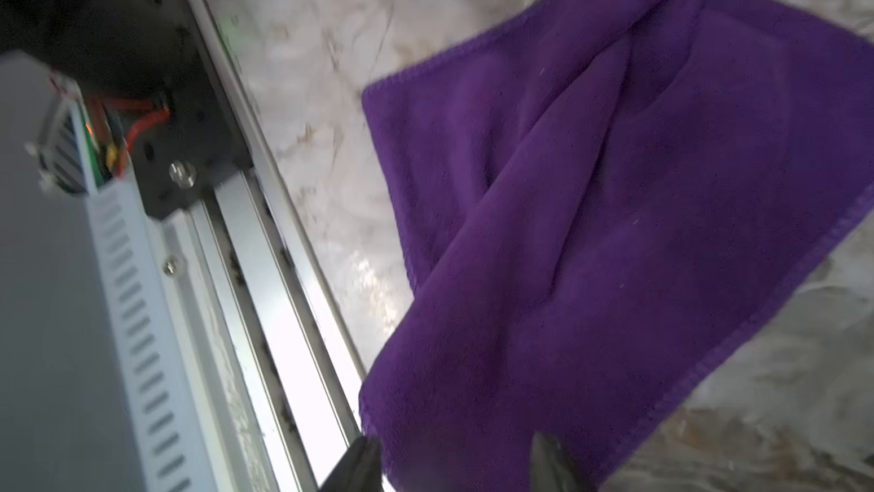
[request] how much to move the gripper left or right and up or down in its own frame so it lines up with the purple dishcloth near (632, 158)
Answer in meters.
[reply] You'd move 0.077 m right and 0.041 m up.
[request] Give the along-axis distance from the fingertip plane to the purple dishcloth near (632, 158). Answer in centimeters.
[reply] 10.4 cm forward.
